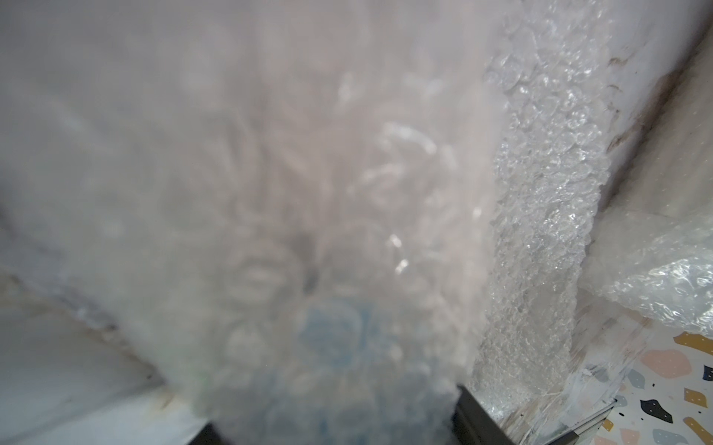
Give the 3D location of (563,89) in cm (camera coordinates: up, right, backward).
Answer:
(6.0, 9.8, -11.6)

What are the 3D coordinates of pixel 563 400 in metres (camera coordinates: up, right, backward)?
(-0.223, 0.285, -0.338)

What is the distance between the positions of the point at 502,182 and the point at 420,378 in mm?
93

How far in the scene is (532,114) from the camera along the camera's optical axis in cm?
11.2

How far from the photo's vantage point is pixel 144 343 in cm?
7.9

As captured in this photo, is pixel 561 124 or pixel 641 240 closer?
pixel 561 124

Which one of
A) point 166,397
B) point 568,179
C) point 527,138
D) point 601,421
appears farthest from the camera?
point 601,421

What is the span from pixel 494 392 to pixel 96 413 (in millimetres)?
229

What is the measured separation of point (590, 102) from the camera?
0.426 ft

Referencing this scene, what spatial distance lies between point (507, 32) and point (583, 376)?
0.45 metres

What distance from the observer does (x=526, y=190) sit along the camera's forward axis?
12.9cm

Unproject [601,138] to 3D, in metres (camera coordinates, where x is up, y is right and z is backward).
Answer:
(0.048, 0.145, -0.146)

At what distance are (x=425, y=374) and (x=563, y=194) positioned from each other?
5.51 inches

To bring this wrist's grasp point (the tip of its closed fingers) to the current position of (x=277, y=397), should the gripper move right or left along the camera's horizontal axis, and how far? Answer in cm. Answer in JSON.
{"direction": "left", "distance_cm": 1.9}

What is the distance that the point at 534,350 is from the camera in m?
0.20

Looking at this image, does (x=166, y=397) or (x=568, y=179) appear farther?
(x=568, y=179)

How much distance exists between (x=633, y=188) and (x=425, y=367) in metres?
0.19

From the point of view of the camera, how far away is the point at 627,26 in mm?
126

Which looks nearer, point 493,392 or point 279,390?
point 279,390

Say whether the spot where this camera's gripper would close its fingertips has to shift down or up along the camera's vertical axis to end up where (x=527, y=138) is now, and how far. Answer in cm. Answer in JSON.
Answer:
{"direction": "up", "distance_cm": 8.8}

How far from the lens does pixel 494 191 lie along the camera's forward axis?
0.12 m

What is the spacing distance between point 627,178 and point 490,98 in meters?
0.14

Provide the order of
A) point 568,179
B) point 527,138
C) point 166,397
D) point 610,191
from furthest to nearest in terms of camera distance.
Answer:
point 610,191, point 568,179, point 527,138, point 166,397

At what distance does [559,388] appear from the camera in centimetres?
30.5

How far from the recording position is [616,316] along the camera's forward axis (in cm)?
31.1

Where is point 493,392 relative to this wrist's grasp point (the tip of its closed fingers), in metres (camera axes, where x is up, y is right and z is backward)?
(-0.069, 0.107, -0.095)

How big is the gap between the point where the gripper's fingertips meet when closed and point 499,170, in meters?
0.10
